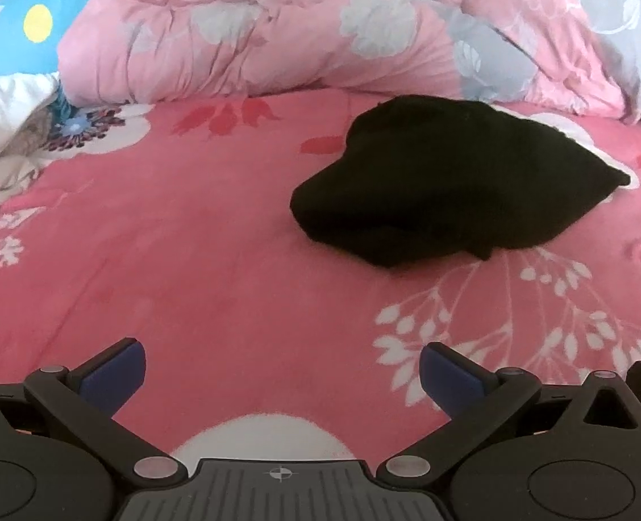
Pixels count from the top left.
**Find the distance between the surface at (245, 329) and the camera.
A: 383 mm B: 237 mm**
B

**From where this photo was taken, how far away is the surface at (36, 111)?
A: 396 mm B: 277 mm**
A

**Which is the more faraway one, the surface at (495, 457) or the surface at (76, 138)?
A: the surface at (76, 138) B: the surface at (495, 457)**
A

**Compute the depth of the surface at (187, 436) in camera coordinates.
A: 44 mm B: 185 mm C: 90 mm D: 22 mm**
B

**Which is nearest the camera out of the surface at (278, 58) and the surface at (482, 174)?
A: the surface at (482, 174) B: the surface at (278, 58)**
A

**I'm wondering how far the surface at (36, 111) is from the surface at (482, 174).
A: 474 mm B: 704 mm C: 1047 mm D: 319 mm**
A

